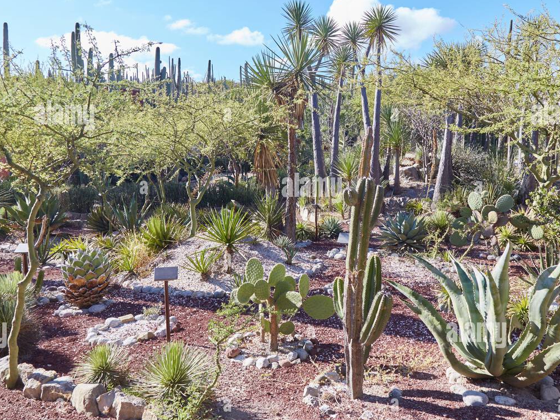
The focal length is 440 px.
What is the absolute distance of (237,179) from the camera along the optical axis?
16.0 metres

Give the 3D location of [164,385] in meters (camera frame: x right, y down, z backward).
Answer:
(-0.88, 1.34, -3.42)

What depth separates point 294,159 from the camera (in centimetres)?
907

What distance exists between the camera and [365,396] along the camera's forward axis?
136 inches

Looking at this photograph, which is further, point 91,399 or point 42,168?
point 42,168

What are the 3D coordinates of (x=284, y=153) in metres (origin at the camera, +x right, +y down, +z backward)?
(0.14, -1.63, -12.65)

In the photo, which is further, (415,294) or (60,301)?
(60,301)

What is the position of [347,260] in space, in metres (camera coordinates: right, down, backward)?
(0.50, 0.37, -3.20)

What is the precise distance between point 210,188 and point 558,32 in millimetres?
11121

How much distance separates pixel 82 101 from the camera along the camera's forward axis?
4.45 m

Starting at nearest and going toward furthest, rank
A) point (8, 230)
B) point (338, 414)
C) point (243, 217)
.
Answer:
1. point (338, 414)
2. point (243, 217)
3. point (8, 230)

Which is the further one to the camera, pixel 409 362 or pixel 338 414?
pixel 409 362

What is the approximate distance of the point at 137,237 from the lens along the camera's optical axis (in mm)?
8536

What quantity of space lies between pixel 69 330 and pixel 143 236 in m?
2.99

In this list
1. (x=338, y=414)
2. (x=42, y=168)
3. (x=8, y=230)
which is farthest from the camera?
(x=8, y=230)

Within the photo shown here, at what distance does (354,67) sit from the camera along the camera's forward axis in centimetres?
1419

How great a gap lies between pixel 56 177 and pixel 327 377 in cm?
393

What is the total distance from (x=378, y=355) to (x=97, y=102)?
4.20m

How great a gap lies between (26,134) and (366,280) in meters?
3.81

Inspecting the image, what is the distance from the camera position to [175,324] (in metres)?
5.43

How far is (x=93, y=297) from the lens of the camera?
626 cm

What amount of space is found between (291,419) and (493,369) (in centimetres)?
164

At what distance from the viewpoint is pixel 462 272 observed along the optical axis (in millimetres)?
3808
